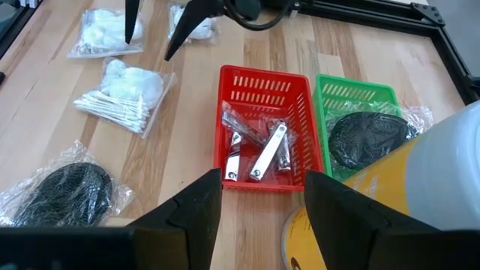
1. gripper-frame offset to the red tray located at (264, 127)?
right 2.1 centimetres, down 5.0 centimetres, forward 21.6 centimetres
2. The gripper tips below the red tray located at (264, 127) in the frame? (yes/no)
yes
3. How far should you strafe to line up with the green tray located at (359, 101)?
right 15.8 centimetres
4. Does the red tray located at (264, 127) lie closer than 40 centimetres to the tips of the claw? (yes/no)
yes
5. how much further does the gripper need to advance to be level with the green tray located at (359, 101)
24.4 centimetres
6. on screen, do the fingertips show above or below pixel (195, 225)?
above
